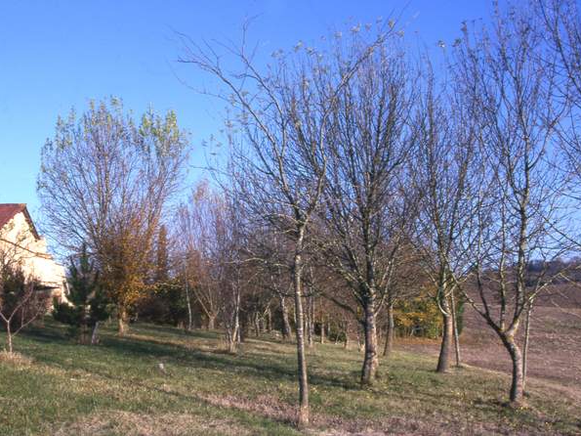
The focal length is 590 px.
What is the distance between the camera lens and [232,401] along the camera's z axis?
999cm

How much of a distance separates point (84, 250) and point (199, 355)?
6598mm

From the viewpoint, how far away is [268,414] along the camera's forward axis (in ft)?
29.7

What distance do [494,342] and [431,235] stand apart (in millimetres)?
26695

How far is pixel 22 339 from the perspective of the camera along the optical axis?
59.5 ft

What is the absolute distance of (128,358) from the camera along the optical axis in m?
15.0

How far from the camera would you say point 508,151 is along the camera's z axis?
36.4 feet

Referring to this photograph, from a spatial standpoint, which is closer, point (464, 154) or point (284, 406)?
point (284, 406)

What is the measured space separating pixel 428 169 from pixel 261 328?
23.8 metres

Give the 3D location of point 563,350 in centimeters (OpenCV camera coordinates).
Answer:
(1396, 676, 3038)

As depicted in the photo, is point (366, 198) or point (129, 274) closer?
point (366, 198)

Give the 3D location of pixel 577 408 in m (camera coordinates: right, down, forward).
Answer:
(6.06, 4.01, 12.56)

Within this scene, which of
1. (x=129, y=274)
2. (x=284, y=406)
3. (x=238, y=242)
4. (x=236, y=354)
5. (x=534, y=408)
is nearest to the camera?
(x=284, y=406)

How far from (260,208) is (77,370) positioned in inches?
193

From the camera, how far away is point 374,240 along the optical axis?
484 inches

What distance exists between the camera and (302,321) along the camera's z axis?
9.04 meters

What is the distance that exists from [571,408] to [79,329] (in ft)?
46.9

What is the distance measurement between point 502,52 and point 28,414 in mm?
9637

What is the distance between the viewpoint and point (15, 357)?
11.8 meters

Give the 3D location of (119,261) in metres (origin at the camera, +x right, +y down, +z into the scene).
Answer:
(-6.63, 1.69, 22.99)

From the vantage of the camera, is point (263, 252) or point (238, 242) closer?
point (263, 252)

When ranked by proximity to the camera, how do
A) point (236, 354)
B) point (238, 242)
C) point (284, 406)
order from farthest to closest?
point (236, 354)
point (238, 242)
point (284, 406)

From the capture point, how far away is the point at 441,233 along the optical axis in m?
12.0
